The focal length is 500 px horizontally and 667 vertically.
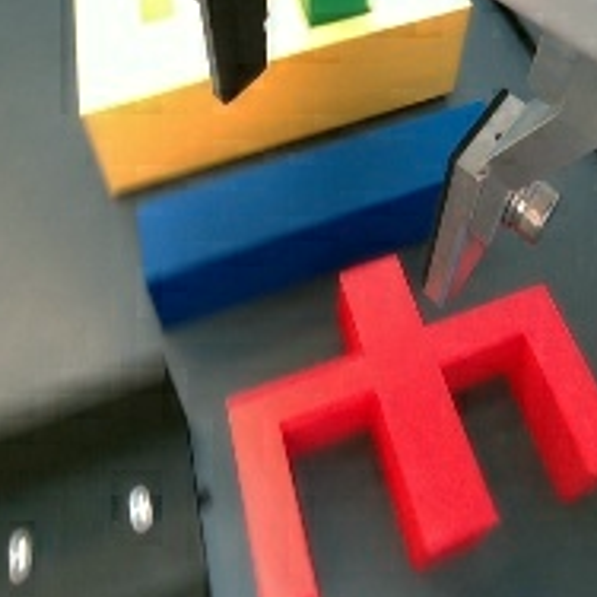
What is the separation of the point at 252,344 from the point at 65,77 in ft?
0.72

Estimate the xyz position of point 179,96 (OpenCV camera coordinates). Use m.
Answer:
(-0.066, -0.084, 0.271)

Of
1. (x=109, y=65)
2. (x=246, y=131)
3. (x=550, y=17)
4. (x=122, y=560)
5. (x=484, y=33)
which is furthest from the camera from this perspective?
(x=484, y=33)

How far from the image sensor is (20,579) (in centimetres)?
21.0

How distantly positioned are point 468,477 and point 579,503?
0.214 feet

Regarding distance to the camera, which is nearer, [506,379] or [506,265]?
[506,379]

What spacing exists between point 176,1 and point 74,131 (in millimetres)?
97

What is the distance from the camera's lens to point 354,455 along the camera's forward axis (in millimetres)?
235

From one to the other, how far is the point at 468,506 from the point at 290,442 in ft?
0.25

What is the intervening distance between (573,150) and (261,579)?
0.15 metres

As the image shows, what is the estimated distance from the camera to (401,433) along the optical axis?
20.7 centimetres

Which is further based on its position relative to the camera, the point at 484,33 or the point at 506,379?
the point at 484,33

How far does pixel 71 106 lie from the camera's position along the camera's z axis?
1.117 ft

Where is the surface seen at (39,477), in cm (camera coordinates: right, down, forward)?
(-11.4, 5.9, 22.2)

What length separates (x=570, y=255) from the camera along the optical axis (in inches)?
10.96

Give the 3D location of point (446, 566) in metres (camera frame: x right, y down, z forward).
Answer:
(0.063, 0.086, 0.214)

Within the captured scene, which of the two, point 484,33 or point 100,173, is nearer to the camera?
point 100,173

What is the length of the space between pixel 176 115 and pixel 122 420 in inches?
5.29

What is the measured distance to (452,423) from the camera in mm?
208

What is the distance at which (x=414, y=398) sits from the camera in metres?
0.21

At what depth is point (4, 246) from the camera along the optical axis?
11.48 inches

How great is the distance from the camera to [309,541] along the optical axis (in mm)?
220

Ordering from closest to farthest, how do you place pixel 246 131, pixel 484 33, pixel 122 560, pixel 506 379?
pixel 122 560 → pixel 506 379 → pixel 246 131 → pixel 484 33
